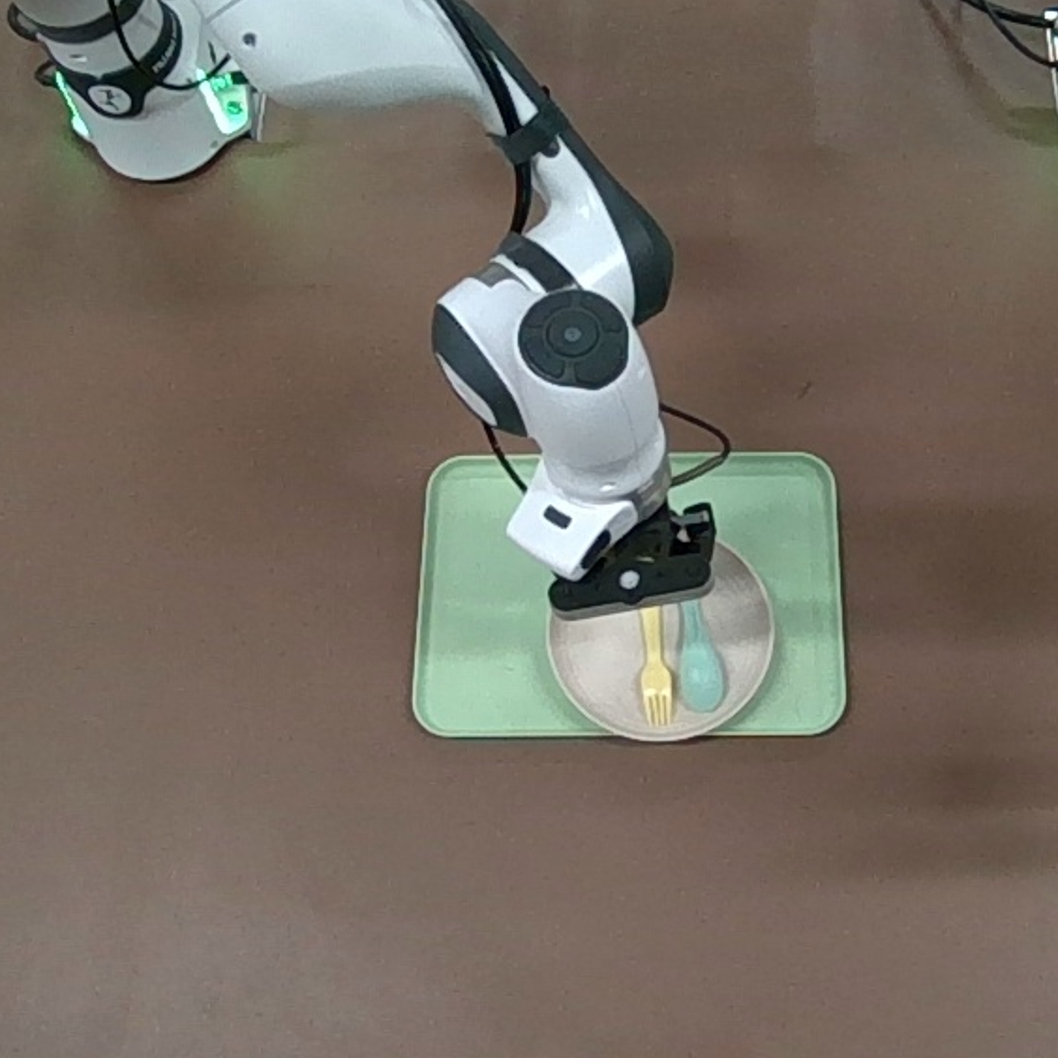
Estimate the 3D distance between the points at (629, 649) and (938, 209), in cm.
56.9
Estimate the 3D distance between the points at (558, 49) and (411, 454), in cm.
49.7
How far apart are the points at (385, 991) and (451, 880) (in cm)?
10.1
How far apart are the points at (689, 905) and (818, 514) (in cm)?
37.1
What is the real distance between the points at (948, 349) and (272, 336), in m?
0.67
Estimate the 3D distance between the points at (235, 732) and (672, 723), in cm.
38.8
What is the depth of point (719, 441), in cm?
118.6
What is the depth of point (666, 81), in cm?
133.4
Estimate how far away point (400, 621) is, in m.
1.13
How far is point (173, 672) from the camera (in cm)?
111.6
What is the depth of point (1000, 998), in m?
1.00
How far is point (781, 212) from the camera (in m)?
1.28
